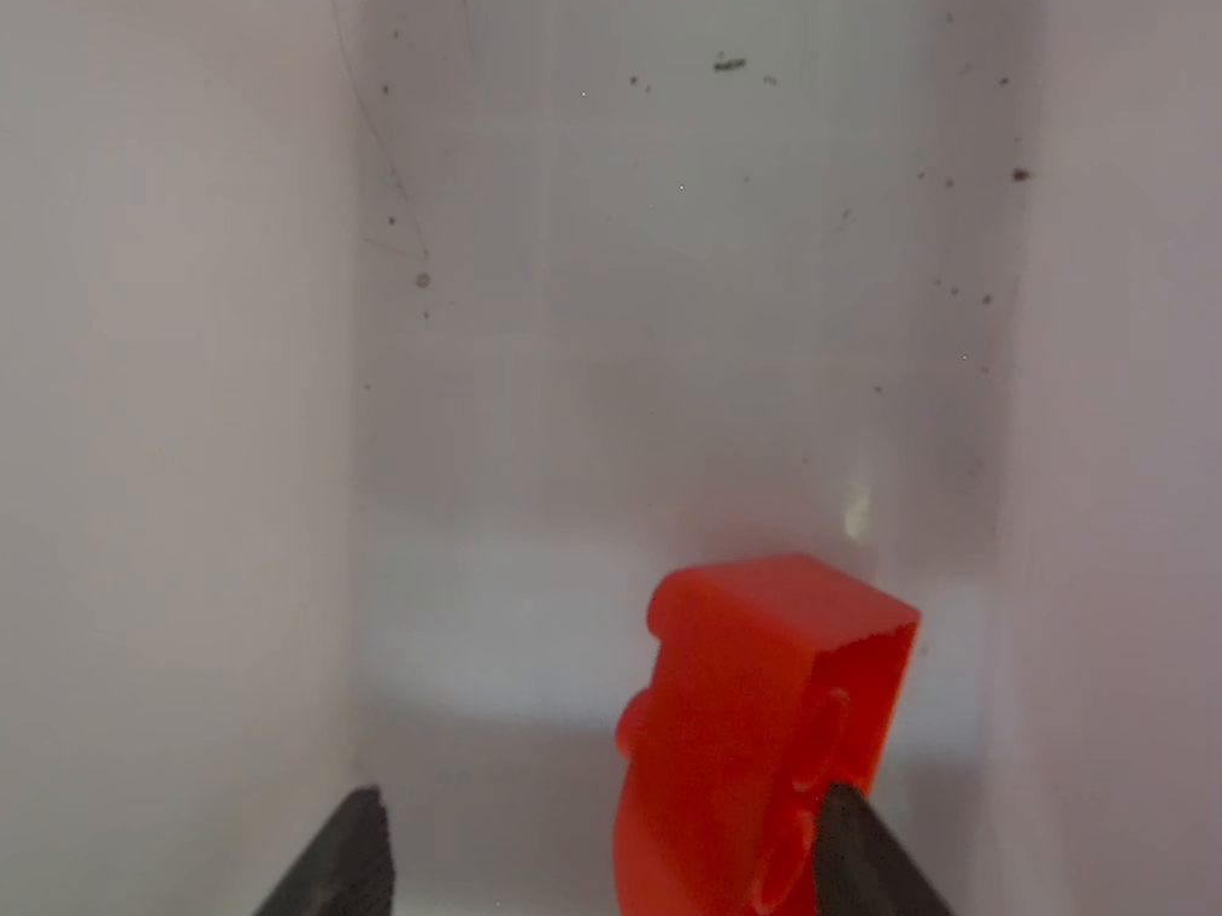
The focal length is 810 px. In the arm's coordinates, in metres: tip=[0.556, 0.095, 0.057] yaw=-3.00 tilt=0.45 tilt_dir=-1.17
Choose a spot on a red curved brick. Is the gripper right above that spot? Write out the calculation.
Red curved brick: pixel (747, 793)
Going straight down, the gripper lands at: (614, 700)
Gap right in the image ≈ 0.018 m
Gap up in the image ≈ 0.006 m, after correcting for the viewing angle (in raw pixels, the point is below the landing spot)
Image right, in the arm's axes = (cos(yaw), sin(yaw)) = (cos(-3.00), sin(-3.00)) = (-0.990, -0.141)
Image up, in the arm's axes = (-sin(yaw), cos(yaw)) = (0.141, -0.990)
Move = gap right × image right + gap up × image up = 0.018 × (-0.990, -0.141) + 0.006 × (0.141, -0.990) = (-0.017, -0.008) m
Target = tip + move = (0.556, 0.095) + (-0.017, -0.008) = (0.539, 0.087) m
Length of the move = √((-0.017)² + (-0.008)²) = 0.019 m
Lined up (within 0.02 m)? 0.019 < 0.02, so yes
